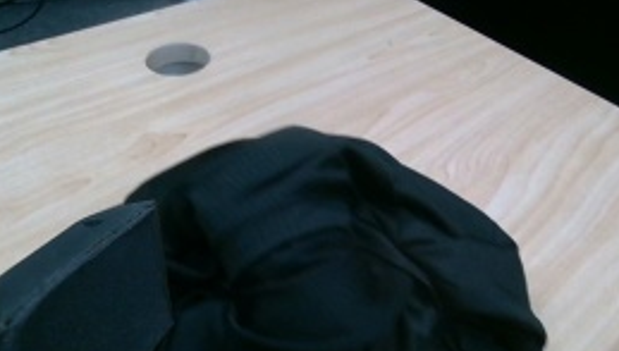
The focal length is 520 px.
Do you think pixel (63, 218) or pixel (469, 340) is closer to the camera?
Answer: Between pixel (469, 340) and pixel (63, 218), the nearer to the camera turns out to be pixel (469, 340).
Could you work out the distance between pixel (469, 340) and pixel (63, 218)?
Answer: The Euclidean distance from pixel (469, 340) to pixel (63, 218) measures 253 millimeters.
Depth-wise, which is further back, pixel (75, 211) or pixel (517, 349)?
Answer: When pixel (75, 211) and pixel (517, 349) are compared by camera distance, the farther is pixel (75, 211).
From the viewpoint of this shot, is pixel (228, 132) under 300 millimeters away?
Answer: No
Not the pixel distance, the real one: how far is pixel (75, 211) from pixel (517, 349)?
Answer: Straight-line distance, pixel (75, 211) to pixel (517, 349): 280 millimeters.
